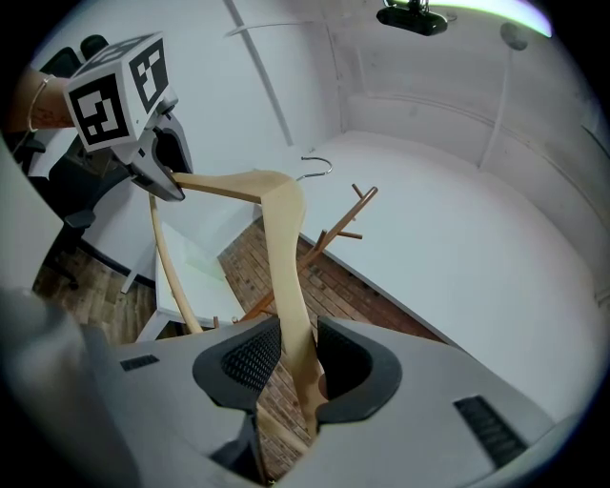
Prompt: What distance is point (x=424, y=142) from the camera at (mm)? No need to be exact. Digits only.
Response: 1002

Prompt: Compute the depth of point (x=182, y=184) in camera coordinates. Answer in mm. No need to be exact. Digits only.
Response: 153

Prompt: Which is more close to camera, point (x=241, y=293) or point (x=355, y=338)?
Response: point (x=355, y=338)

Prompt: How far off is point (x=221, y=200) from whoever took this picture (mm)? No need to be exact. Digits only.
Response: 1105

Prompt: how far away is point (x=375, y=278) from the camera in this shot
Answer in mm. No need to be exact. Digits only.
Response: 651

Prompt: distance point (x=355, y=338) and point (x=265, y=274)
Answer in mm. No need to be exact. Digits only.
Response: 1026

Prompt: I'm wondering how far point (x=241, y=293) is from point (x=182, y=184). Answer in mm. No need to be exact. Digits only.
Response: 1010

